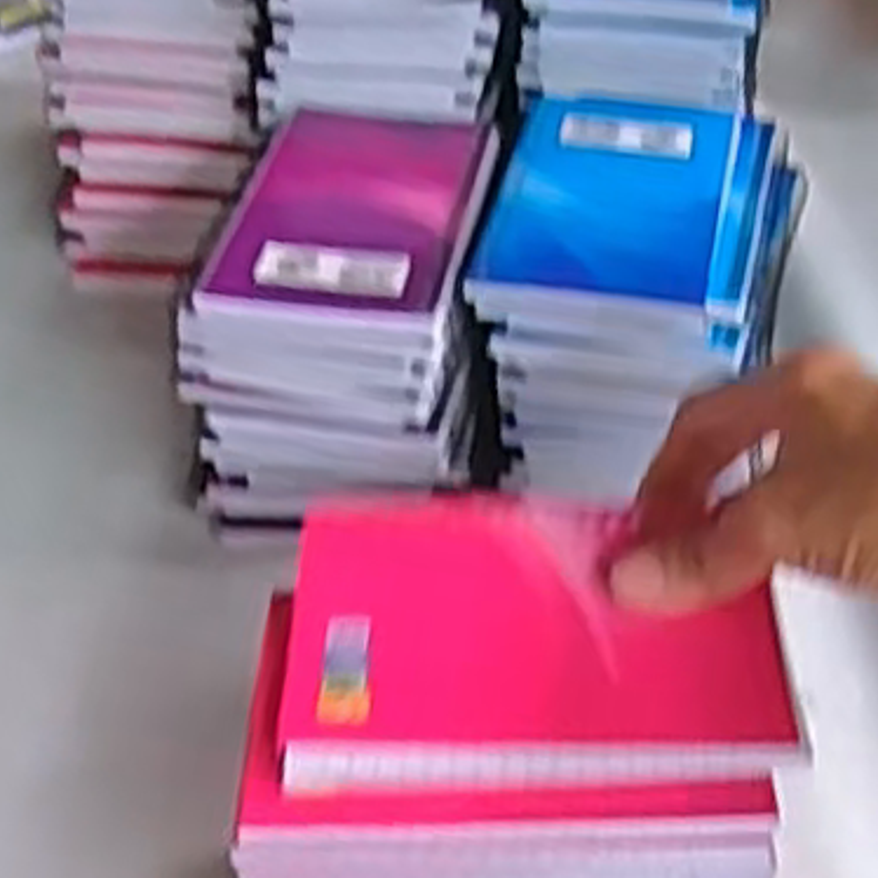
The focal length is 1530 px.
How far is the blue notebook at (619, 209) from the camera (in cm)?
56.5
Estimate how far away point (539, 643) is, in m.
0.403
